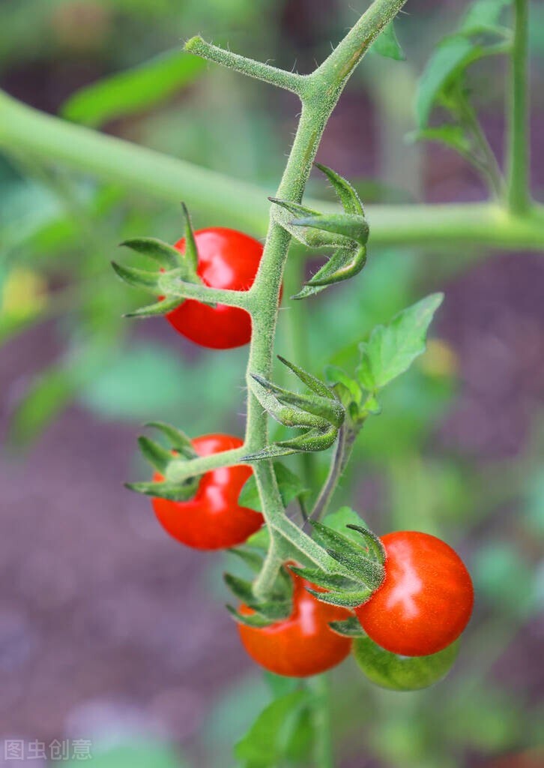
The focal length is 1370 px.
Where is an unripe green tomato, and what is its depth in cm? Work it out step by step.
Pixel: (403, 666)
Endpoints: (357, 662), (449, 669)
Apparent size = √((449 - 357)² + (669 - 662)²) = 92 px
Actual size ≈ 2.1 cm
Depth = focal length · actual size / apparent size = 1370 · 2.1 / 92 = 31.3 cm
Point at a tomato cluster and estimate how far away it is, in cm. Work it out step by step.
Pixel: (222, 523)
Endpoints: (176, 244), (406, 689)
Apparent size = √((406 - 176)² + (689 - 244)²) = 501 px
Actual size ≈ 11.3 cm
Depth = focal length · actual size / apparent size = 1370 · 11.3 / 501 = 30.9 cm
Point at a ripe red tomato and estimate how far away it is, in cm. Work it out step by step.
Pixel: (219, 272)
Endpoints: (209, 346), (230, 230)
Apparent size = √((230 - 209)² + (346 - 230)²) = 118 px
Actual size ≈ 2.7 cm
Depth = focal length · actual size / apparent size = 1370 · 2.7 / 118 = 31.3 cm
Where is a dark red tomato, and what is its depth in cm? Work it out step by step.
Pixel: (418, 597)
Endpoints: (403, 655), (434, 537)
Apparent size = √((434 - 403)² + (655 - 537)²) = 122 px
Actual size ≈ 2.6 cm
Depth = focal length · actual size / apparent size = 1370 · 2.6 / 122 = 29.2 cm
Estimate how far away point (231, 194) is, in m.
0.41
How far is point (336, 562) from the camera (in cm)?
28.2
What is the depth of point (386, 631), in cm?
28.8
